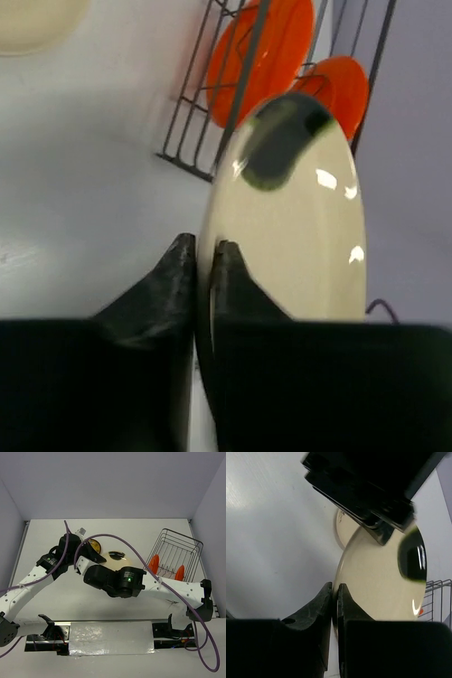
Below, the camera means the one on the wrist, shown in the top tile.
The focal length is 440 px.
does the gripper need to shift left to line up with the plate at (293, 216)
(yes/no)
=> no
How far forward is the plate at (293, 216), measured from the fingertips along where the gripper points in cm? Write numbers in words.
=> four centimetres
